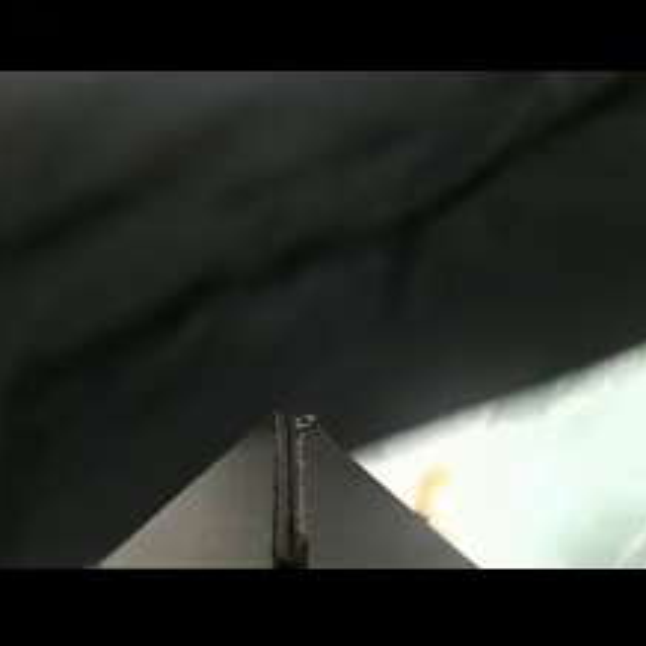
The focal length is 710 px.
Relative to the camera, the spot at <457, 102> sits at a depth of 15.8 inches.
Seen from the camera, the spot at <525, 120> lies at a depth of 17.1 inches.
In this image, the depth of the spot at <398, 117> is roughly 14.7 inches.
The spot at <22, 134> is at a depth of 10.4 inches.
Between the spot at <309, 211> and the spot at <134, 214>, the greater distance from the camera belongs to the spot at <309, 211>.
